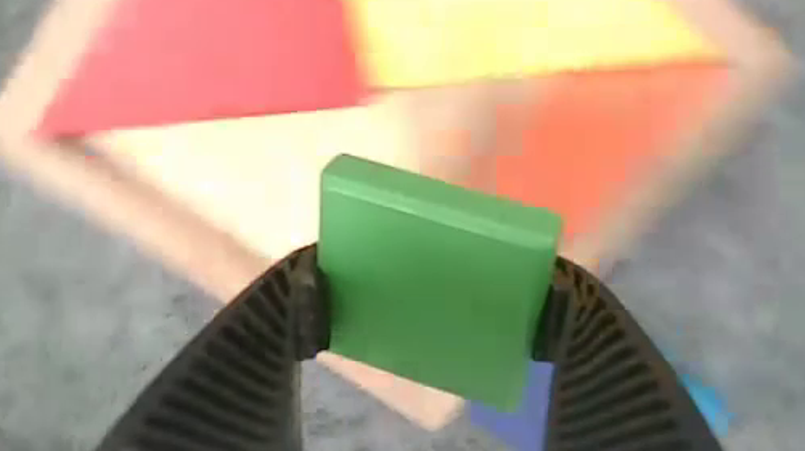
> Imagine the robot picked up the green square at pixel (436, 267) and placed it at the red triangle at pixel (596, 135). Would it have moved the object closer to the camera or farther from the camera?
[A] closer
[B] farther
B
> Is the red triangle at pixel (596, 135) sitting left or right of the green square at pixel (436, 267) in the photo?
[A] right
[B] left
A
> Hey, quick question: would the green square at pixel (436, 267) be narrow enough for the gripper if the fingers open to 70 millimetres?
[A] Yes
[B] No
A
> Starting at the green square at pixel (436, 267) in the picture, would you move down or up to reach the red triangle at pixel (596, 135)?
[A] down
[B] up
B
